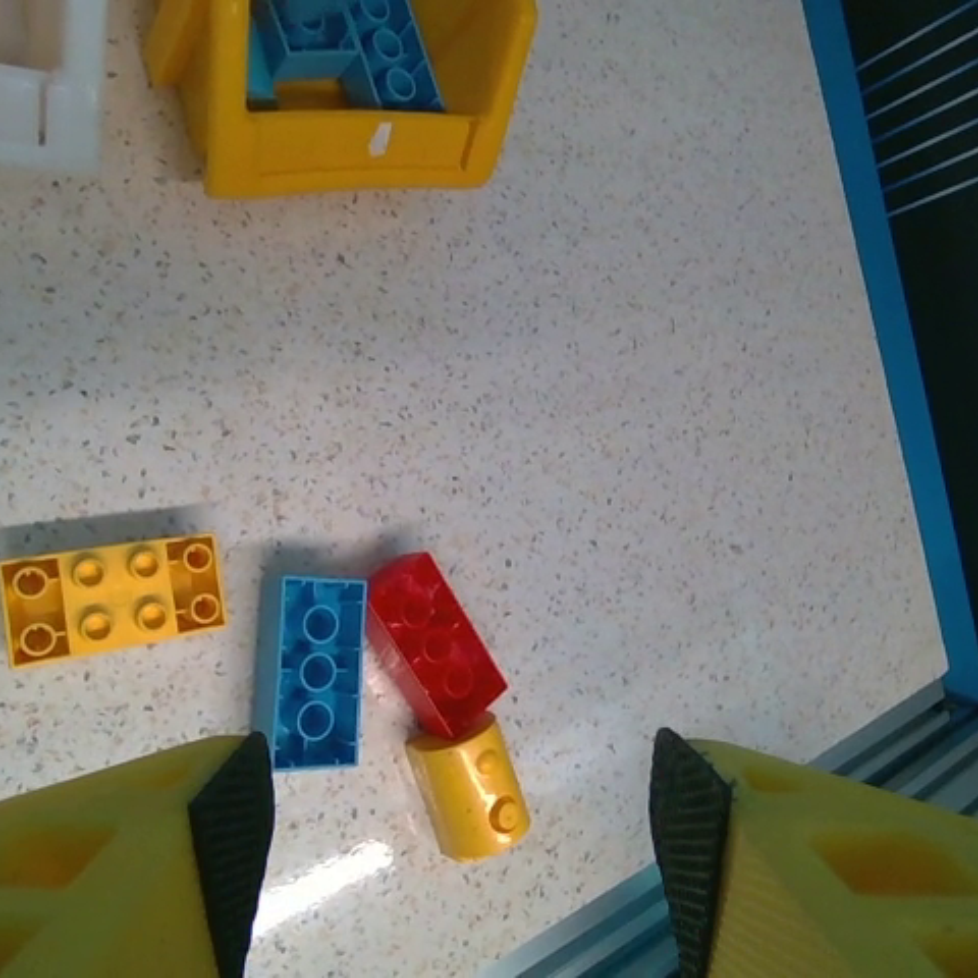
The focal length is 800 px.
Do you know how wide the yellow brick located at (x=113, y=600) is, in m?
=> ~0.031 m
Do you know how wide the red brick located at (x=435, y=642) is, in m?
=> ~0.036 m
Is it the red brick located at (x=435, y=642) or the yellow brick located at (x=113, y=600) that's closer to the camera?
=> the yellow brick
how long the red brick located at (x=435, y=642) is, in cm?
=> ~7.0 cm
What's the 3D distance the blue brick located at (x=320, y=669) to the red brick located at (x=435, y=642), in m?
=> ~0.045 m
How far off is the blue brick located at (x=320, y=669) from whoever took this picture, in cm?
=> ~27.4 cm
